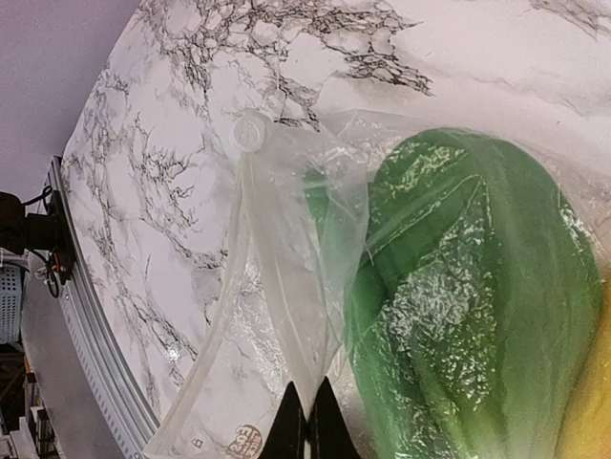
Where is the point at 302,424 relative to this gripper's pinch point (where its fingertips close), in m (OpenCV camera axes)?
(0.000, -0.003, -0.021)

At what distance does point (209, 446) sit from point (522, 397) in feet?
0.817

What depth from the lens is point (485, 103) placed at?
158mm

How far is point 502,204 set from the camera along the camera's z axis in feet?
0.464

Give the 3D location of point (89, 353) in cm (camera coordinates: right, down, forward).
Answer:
(-29.9, 18.1, 38.4)

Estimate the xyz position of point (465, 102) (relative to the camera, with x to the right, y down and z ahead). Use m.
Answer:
(0.098, -0.072, 0.165)

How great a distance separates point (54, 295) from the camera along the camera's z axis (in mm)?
474

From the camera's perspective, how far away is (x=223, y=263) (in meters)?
0.250

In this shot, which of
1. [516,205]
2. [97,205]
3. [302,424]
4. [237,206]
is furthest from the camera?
[97,205]

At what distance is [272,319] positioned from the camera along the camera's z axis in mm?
218

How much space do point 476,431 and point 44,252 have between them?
25.37 inches

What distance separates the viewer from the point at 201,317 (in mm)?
259

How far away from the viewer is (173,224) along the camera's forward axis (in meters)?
0.291

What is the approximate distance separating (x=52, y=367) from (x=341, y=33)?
73.0 centimetres

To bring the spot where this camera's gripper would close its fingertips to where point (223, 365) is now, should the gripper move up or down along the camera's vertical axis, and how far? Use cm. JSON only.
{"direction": "down", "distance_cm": 5.8}

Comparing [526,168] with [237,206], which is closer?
[526,168]

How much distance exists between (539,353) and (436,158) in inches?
4.53

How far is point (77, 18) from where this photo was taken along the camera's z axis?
429 mm

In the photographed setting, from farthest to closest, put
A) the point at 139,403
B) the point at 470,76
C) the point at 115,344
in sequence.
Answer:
the point at 115,344
the point at 139,403
the point at 470,76

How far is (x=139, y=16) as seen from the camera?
429 millimetres

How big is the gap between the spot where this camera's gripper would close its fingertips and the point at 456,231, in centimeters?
11.0

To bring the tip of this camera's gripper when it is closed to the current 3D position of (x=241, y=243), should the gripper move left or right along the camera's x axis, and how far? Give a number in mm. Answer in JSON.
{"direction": "left", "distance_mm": 43}

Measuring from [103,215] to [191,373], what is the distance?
24.7cm

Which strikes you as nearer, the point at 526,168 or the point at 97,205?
the point at 526,168

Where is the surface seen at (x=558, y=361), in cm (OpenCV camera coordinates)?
(12.7, 6.6, 11.6)

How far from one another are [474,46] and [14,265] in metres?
0.962

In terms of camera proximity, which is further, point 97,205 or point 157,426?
point 97,205
